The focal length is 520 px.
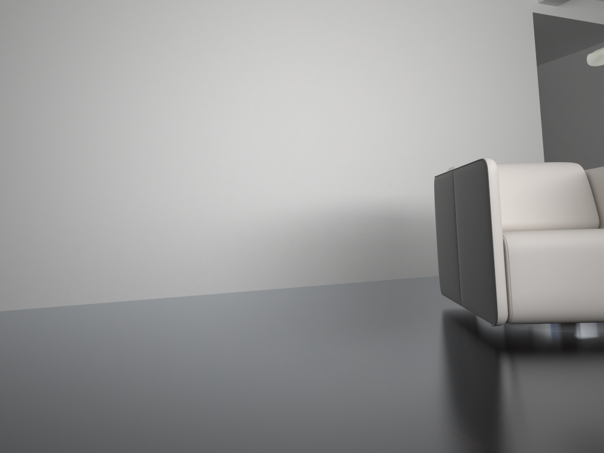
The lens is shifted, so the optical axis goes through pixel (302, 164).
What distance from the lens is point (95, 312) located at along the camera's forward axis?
2727 mm

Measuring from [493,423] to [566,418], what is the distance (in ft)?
0.54

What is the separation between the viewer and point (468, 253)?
2.14 m

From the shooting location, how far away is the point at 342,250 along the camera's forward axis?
3.69 m

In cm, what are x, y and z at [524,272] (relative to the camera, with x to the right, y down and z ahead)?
(79, 38, 185)

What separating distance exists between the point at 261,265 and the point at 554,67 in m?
4.60

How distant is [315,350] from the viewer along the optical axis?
5.89ft

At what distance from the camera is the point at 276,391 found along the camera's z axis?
1367mm

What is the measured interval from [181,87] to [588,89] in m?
4.60

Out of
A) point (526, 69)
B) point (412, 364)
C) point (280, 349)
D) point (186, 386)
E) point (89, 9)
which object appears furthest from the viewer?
point (526, 69)

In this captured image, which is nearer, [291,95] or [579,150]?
[291,95]

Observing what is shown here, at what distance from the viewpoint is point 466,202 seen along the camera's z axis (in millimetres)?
2142

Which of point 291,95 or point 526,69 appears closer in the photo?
point 291,95

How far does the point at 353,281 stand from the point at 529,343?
1958mm

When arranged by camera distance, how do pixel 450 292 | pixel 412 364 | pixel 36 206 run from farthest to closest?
pixel 36 206
pixel 450 292
pixel 412 364

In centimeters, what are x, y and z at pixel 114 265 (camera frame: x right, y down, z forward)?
(-112, 61, 310)

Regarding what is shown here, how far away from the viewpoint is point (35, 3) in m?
3.10

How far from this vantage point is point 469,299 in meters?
2.14

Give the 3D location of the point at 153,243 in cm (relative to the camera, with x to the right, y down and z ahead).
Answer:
(-91, 49, 320)

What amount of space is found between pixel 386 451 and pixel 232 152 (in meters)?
2.62

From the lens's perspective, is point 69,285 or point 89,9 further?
point 89,9

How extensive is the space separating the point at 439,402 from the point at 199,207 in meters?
2.33

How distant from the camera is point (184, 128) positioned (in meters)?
3.36
